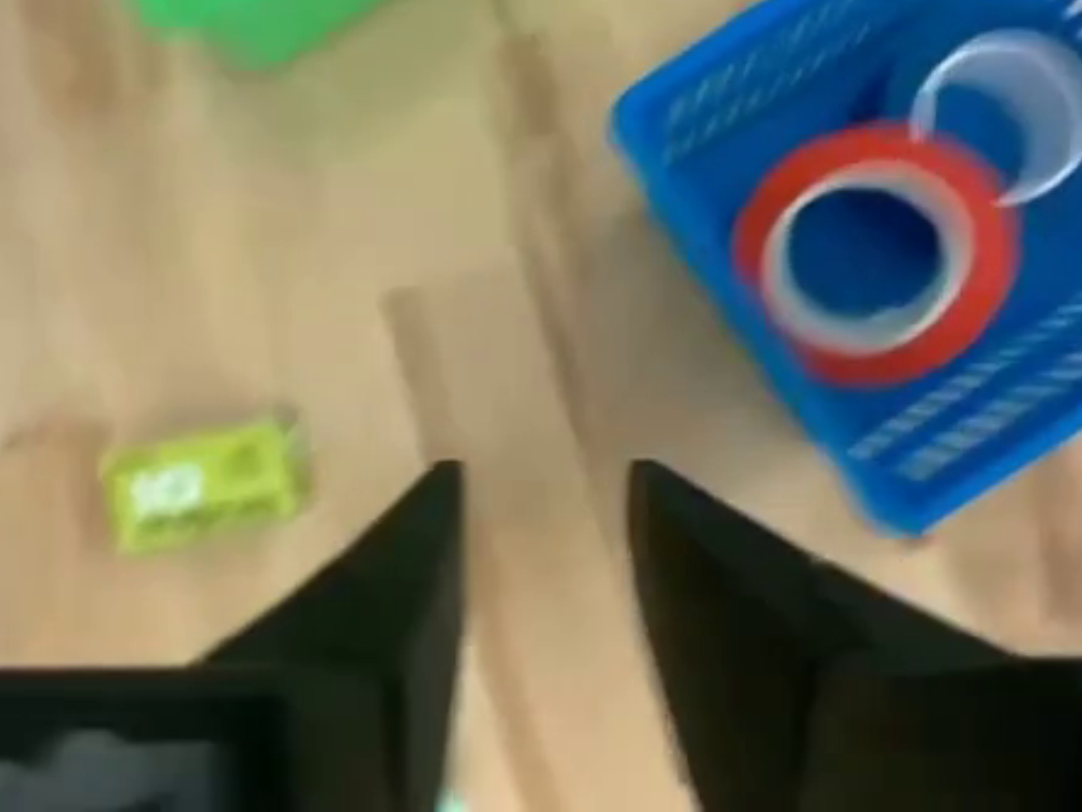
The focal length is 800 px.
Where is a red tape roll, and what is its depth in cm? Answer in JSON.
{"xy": [876, 245], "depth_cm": 21.9}
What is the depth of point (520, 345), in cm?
23.0
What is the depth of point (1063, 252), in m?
0.217
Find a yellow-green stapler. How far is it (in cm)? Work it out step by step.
Position in the image: (208, 484)
Edges: (111, 507), (304, 458)
Span in the image = √((304 - 111)² + (507 - 458)²) = 199 px
Real span ≈ 5.5 cm
Distance = focal length · real span / span in the image = 800 · 5.5 / 199 = 22.1 cm
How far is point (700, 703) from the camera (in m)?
0.082
